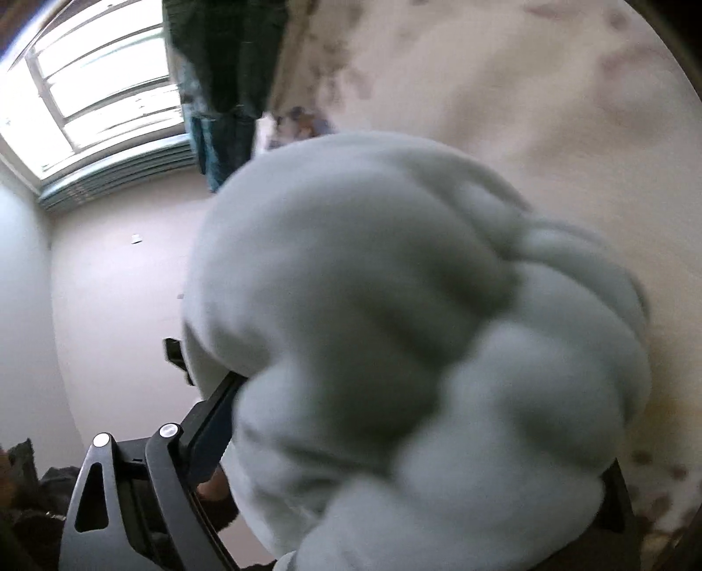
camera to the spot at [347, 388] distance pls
5.9 cm
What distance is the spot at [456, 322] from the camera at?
5.7 cm
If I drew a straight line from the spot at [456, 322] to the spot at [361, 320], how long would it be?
2.2 cm
